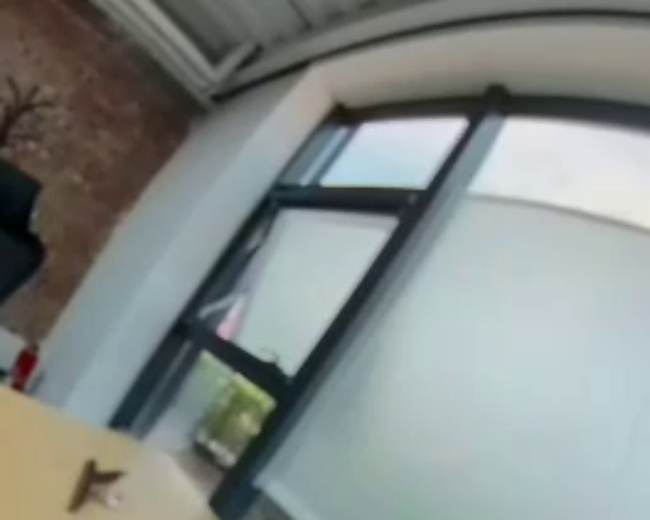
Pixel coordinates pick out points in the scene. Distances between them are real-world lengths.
The direct distance between pixel <18, 321> and pixel <171, 163> works out to 1.59m.
In this image, the depth of pixel <217, 405> is roughly 1.61m.
The estimated distance from pixel <491, 223> to pixel <129, 331> is 1.60m.
From the lens, pixel <65, 208> is about 2.31m away.
Pixel <171, 163> is at a depth of 2.71m.
Comparing how far pixel <18, 321> and pixel <491, 223> are from the camera, the nearer is pixel <491, 223>.
